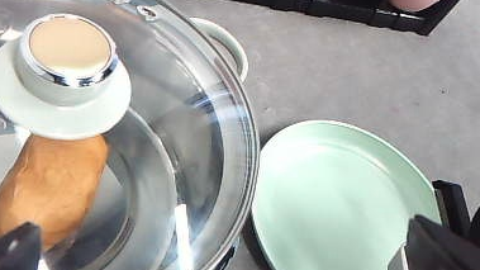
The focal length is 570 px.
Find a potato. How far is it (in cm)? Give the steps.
Position in the image: (48, 188)
Edges: (12, 167), (87, 212)
Apparent size = sqrt((87 - 12)**2 + (212 - 167)**2) = 87 px
Physical size ~ 5.1 cm
Distance from the camera = focal length * physical size / apparent size = 570 * 5.1 / 87 = 33.4 cm
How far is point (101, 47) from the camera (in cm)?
28.9
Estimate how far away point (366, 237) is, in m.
0.522
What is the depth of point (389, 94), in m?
0.661
